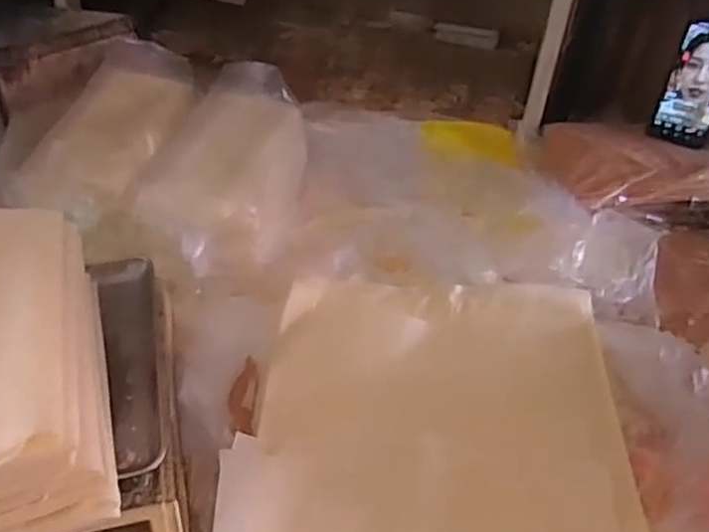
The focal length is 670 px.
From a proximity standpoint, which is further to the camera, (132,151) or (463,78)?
(463,78)

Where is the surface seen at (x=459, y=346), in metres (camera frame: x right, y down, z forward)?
(0.105, 0.081, 0.666)

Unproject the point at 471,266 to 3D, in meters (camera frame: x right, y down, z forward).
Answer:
(0.130, 0.000, 0.743)

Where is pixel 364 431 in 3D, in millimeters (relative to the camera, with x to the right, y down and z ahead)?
(9, 148, 595)

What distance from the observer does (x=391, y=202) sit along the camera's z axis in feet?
2.754

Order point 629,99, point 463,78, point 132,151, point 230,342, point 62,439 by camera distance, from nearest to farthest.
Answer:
point 62,439
point 230,342
point 132,151
point 629,99
point 463,78

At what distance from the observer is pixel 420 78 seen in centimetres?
117.1

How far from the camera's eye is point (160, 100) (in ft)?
2.747

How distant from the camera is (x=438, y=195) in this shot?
841 millimetres

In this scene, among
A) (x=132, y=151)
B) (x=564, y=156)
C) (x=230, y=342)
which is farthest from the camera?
(x=564, y=156)

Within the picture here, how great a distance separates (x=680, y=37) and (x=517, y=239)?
38.5 cm

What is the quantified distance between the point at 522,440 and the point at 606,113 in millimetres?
789

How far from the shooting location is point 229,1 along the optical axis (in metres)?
1.363

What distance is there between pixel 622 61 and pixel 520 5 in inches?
9.03

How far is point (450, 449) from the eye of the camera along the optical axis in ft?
1.900

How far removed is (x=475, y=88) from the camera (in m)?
1.142

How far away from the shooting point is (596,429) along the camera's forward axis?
58.9cm

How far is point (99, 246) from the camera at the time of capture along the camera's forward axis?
71.8cm

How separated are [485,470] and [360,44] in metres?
0.914

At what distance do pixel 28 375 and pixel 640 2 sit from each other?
110.9 centimetres

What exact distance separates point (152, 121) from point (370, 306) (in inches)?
13.90

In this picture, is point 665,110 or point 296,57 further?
point 296,57

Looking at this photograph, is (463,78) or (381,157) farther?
(463,78)
